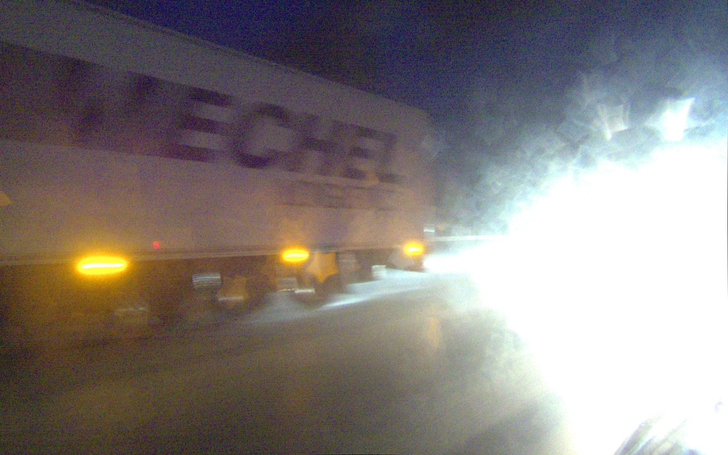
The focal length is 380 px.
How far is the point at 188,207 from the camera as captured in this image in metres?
5.21

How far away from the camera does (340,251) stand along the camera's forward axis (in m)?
6.89

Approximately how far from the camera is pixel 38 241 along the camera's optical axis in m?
4.17

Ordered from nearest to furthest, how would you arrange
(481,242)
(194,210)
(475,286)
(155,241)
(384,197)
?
1. (155,241)
2. (194,210)
3. (384,197)
4. (475,286)
5. (481,242)

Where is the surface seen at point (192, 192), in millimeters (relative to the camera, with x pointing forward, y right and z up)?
(5267, -2331, 418)

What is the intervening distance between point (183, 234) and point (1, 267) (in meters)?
1.83

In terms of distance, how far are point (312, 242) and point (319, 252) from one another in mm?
231

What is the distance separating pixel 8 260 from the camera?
400 cm

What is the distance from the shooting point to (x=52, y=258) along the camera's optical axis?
4.21m

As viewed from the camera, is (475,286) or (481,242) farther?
(481,242)

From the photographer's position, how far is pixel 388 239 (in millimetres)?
7778

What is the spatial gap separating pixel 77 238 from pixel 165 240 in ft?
3.09

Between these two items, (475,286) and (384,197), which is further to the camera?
(475,286)

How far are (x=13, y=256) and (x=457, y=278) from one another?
918 centimetres

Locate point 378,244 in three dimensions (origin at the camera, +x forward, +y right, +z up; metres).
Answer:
(7.54, 0.39, -0.41)

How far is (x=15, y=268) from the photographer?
13.1 ft

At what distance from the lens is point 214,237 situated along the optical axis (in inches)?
212

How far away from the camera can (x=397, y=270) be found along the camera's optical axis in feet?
25.6

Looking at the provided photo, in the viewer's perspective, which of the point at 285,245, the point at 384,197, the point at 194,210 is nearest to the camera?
the point at 194,210

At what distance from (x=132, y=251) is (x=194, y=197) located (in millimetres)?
1033

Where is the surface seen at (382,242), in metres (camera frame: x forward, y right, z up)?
(7.57, 0.47, -0.38)

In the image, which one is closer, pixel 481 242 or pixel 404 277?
pixel 404 277

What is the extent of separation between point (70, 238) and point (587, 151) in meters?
64.8
